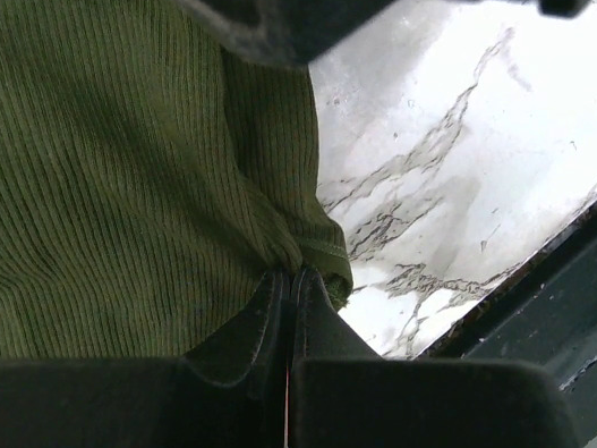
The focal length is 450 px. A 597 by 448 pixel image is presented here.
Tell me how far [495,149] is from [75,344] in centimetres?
16.1

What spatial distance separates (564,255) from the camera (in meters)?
0.20

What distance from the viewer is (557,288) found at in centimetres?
20.1

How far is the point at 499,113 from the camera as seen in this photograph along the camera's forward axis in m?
0.16

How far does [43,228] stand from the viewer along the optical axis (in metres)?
0.13

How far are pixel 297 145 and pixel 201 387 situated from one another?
4.10 inches

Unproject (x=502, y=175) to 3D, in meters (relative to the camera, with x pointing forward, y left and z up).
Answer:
(0.168, -0.079, 0.019)

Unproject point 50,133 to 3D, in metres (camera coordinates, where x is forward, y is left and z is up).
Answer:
(0.121, 0.067, 0.024)

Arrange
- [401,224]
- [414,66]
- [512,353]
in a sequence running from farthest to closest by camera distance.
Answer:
[512,353] > [401,224] > [414,66]

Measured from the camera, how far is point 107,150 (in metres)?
0.13

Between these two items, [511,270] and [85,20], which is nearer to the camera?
[85,20]

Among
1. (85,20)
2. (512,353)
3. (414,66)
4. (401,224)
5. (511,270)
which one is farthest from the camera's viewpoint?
(512,353)

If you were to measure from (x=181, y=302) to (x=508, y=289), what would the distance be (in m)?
0.14

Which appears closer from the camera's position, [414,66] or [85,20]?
[85,20]

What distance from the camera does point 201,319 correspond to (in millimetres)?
151

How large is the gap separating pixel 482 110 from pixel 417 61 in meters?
0.03

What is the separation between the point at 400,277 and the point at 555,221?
0.07m

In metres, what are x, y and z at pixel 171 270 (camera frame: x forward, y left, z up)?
(0.144, 0.041, -0.015)

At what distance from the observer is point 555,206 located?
0.18 m

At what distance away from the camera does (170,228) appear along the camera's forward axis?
0.455ft

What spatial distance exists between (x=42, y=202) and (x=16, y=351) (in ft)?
0.17

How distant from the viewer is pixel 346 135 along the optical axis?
0.15 m

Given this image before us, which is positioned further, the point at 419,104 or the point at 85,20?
the point at 419,104
